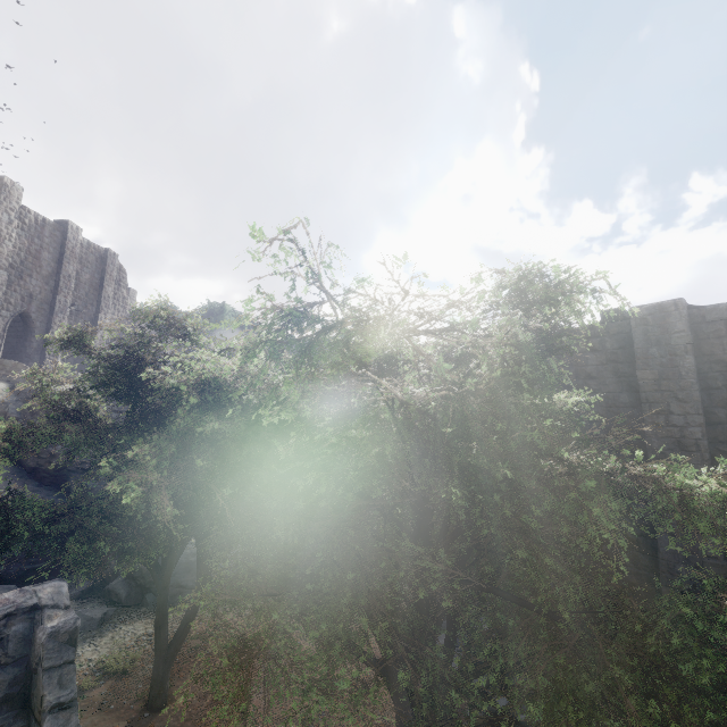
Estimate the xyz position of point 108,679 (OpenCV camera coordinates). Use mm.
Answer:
(-7871, 9764, 11219)

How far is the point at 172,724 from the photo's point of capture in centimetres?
993

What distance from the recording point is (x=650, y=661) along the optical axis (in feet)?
14.0

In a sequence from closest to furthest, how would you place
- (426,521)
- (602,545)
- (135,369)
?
1. (426,521)
2. (135,369)
3. (602,545)

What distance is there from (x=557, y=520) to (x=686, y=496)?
214cm

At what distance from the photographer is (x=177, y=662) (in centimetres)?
1220

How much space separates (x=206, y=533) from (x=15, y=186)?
28.3 m

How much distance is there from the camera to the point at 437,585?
5465 mm

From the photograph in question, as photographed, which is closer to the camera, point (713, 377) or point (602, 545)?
point (713, 377)

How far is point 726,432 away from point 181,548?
52.0 feet

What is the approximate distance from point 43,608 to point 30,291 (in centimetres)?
3158

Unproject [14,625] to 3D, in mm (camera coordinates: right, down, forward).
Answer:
(-2733, 2048, 2844)

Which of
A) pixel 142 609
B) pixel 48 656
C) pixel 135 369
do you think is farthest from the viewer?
pixel 142 609

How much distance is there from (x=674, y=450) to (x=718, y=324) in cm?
371

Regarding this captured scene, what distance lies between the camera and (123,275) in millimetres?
34906

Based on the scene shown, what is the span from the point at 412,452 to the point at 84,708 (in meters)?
13.3

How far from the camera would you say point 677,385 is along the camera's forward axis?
10297mm

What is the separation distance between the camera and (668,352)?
34.6 feet

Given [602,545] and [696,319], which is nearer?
[696,319]

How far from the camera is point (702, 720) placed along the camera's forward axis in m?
3.77

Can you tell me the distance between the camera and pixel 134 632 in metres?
13.6

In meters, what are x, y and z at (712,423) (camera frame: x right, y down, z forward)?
(9.54, 1.63, 9.93)

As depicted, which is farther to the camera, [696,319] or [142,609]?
[142,609]
